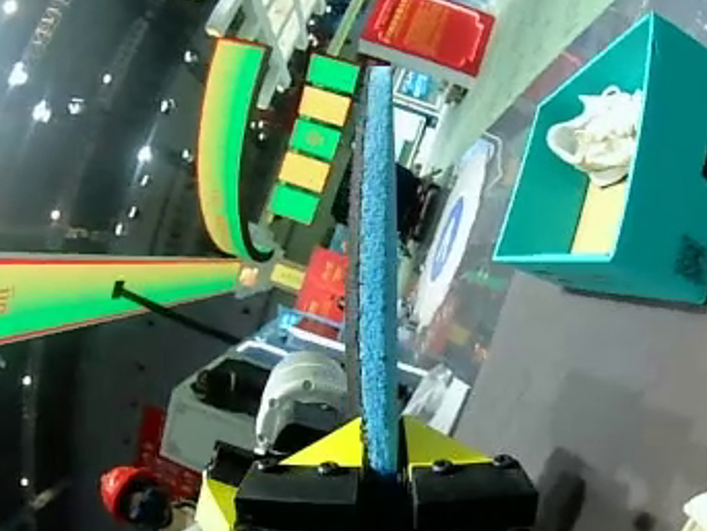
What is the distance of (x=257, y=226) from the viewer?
8747mm

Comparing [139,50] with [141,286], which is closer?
[139,50]

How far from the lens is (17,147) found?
454.7 centimetres

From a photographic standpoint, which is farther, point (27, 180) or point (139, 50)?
point (139, 50)

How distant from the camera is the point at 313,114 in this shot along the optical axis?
26.616ft

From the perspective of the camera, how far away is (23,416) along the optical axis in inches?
222.48

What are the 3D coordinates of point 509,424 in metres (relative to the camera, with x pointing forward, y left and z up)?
(0.725, -0.280, -0.292)

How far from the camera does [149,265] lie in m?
7.415

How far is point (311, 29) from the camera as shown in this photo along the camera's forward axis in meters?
8.150

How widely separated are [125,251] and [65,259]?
1.741m

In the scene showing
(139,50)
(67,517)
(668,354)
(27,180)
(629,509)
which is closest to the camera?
(629,509)

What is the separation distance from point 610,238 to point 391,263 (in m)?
0.597

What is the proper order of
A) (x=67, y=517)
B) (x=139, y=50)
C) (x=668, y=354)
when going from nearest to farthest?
(x=668, y=354) → (x=139, y=50) → (x=67, y=517)

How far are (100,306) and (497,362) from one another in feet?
24.691

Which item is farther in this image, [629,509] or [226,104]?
[226,104]

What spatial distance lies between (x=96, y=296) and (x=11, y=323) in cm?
178.9

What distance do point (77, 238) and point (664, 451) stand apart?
7.762m

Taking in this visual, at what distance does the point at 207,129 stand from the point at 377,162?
8297mm

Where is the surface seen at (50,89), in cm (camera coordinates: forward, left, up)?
(468.5, 427.7, 240.4)

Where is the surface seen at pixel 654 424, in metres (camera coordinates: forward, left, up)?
(0.361, -0.314, -0.171)

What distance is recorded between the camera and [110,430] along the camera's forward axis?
23.527 ft

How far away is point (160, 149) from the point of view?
24.118 ft

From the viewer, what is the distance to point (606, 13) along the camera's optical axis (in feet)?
7.795
